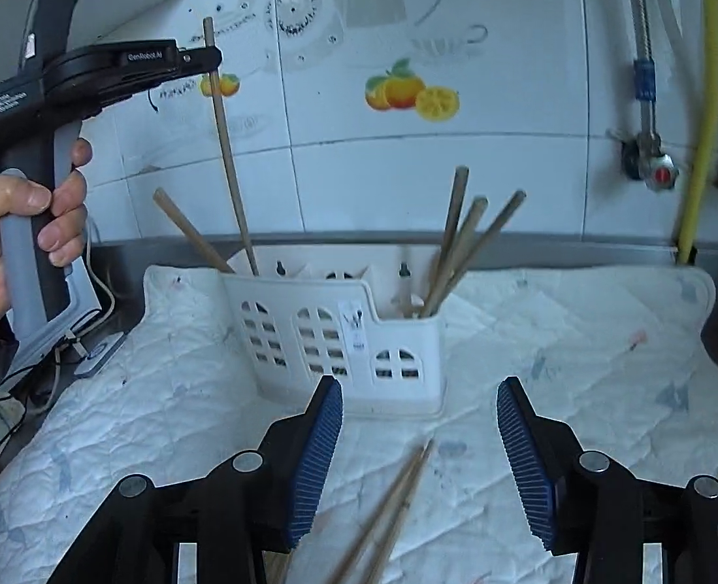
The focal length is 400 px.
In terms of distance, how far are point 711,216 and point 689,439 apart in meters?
0.247

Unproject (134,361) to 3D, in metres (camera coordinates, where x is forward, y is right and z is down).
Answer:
(0.494, -0.317, 0.095)

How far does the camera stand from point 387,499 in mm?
278

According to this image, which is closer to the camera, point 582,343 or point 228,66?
point 582,343

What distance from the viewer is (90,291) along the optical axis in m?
0.610

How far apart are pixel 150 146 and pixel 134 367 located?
31.8 cm

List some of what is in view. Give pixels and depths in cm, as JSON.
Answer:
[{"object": "quilted cloth", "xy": [580, 363], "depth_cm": 36.7}, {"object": "white caddy", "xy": [352, 337], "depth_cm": 32.4}, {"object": "tiled wall", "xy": [515, 36], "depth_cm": 31.3}]

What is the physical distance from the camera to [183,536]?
2.63 inches

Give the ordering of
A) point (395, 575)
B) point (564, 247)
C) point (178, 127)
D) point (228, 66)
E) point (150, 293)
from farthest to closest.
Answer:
point (150, 293) → point (178, 127) → point (228, 66) → point (564, 247) → point (395, 575)

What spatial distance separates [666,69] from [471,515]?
17.51 inches

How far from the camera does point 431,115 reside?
384mm

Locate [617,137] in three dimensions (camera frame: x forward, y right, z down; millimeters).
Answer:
(322, 255, -158)

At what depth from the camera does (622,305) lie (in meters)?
0.368

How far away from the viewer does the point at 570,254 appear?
0.380 m

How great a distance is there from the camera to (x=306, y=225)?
49.9cm

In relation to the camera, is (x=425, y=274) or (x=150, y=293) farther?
(x=150, y=293)

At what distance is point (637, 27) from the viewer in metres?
0.236

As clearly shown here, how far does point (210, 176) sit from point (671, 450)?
0.612m
